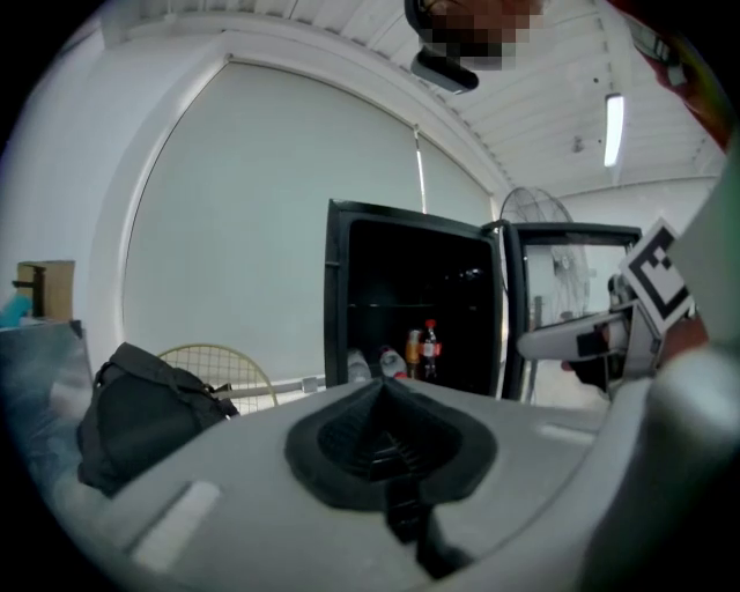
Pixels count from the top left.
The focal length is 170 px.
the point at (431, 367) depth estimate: 44.3 centimetres
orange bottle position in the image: (413, 350)
